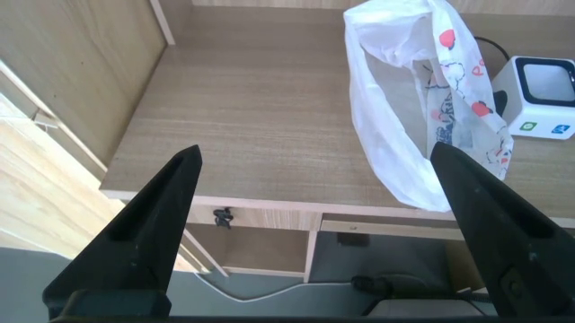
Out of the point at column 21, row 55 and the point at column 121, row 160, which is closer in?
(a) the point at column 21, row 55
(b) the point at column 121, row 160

a

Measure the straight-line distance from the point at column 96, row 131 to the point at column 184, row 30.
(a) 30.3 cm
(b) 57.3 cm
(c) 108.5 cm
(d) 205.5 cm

a

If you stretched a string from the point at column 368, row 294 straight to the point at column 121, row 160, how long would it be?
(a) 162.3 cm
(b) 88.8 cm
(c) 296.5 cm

b

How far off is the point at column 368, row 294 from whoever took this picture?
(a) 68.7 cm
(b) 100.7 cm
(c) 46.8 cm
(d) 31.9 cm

b

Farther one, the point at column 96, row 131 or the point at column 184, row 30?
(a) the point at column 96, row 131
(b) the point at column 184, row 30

b

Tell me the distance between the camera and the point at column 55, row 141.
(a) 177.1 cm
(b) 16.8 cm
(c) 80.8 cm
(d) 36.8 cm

d

